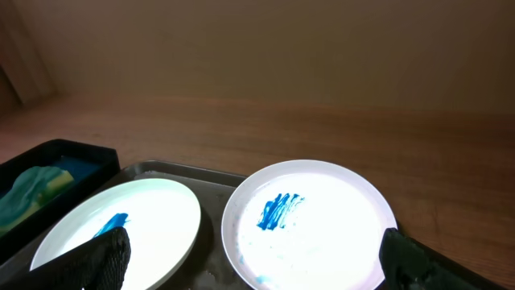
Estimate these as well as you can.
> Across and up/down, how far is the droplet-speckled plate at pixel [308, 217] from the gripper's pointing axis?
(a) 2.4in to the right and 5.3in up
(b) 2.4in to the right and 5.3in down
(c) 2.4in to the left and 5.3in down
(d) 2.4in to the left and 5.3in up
b
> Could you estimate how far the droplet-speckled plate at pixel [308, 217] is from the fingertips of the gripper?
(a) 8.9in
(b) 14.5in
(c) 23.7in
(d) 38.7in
a
